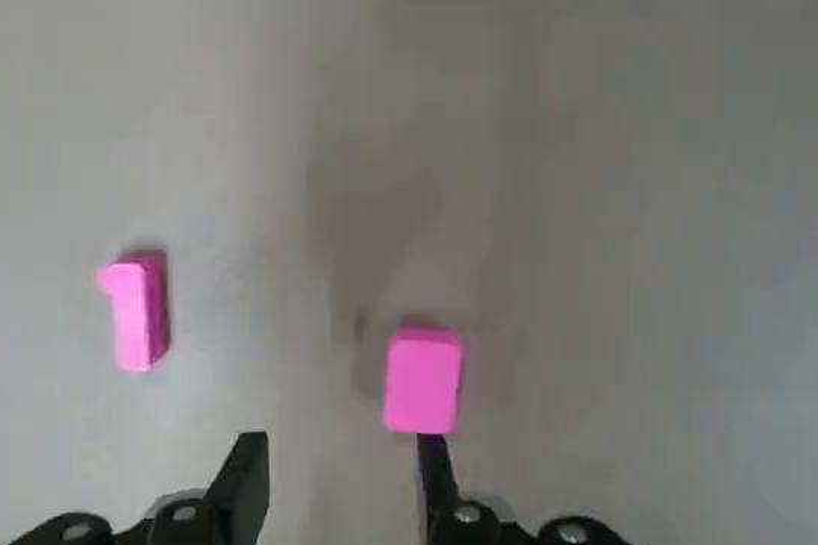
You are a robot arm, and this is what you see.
Relative to the hand, does the pink block at <424, 380> fall on the left or right?

right

Based on the wrist camera, what up or down move of the end effector aligns it with the pink block at <424, 380>? Answer in mm. No need to be exact.

up by 11 mm

